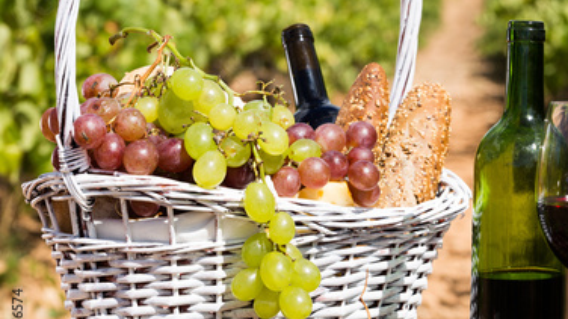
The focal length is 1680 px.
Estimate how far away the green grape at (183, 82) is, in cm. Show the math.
Edge pixels: (168, 84), (203, 84)
Physical span ~ 2.7 cm
Apparent span = 203 - 168 = 35 px
Distance = focal length * physical span / apparent span = 1680 * 2.7 / 35 = 129.6 cm
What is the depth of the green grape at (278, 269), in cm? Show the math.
Edge pixels: (276, 250), (276, 292)
Physical span ~ 3.1 cm
Apparent span = 292 - 250 = 42 px
Distance = focal length * physical span / apparent span = 1680 * 3.1 / 42 = 124.0 cm
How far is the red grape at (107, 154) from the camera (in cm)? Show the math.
Edge pixels: (109, 132), (109, 171)
Physical span ~ 3.0 cm
Apparent span = 171 - 132 = 39 px
Distance = focal length * physical span / apparent span = 1680 * 3.0 / 39 = 129.2 cm
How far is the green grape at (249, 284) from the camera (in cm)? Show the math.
Edge pixels: (247, 268), (247, 301)
Physical span ~ 2.5 cm
Apparent span = 301 - 268 = 33 px
Distance = focal length * physical span / apparent span = 1680 * 2.5 / 33 = 127.3 cm
